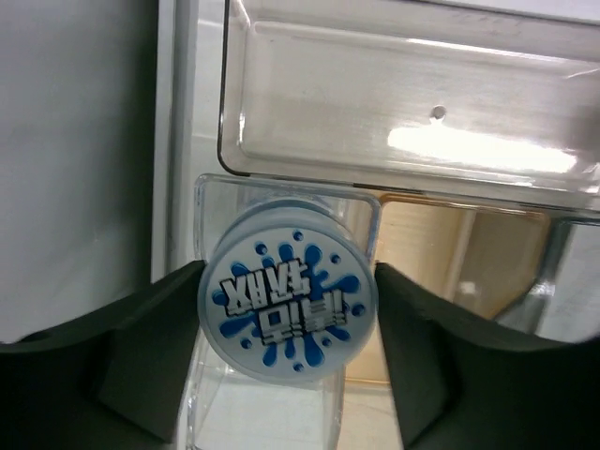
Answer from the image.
The point at (465, 351) and the blue-white roll seen at (288, 314) are 3 inches apart.
The camera depth at the point at (514, 228) is 9 inches.
Relative to the camera, the blue-white roll seen at (288, 314) sits at a depth of 5 inches.
